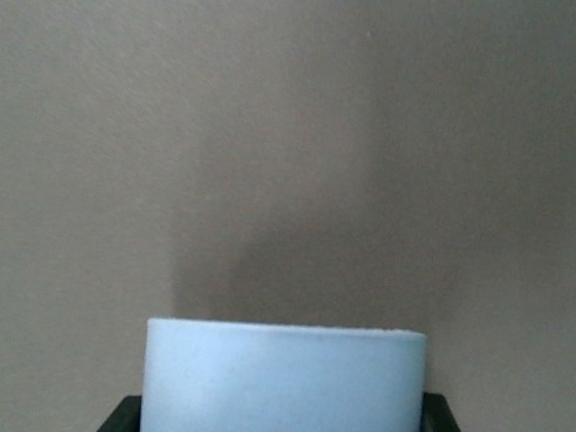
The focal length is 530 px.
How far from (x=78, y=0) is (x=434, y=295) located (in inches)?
7.04

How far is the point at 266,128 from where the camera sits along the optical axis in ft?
0.675

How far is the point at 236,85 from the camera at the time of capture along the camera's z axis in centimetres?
20.8

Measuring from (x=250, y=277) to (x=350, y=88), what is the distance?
0.271 ft

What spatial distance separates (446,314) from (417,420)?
0.241 feet

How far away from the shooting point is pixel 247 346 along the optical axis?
0.378ft

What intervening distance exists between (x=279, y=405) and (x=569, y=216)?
147 mm

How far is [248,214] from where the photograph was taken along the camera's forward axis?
0.664 ft

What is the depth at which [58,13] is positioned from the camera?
212 millimetres

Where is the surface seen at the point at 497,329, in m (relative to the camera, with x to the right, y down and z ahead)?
(0.079, 0.043, 0.197)

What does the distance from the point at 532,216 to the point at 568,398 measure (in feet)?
0.231

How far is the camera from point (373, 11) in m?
0.210

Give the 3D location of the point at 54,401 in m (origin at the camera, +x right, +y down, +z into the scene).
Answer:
(-0.087, 0.069, 0.197)

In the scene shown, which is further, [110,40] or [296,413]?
[110,40]

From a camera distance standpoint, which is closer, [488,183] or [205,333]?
[205,333]

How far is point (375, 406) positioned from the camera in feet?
0.388

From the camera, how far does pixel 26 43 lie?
21.1cm

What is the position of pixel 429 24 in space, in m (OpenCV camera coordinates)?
(0.056, -0.076, 0.209)

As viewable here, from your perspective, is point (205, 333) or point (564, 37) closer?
point (205, 333)

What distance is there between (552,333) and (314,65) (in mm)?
138

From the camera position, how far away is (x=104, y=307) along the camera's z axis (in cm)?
20.0
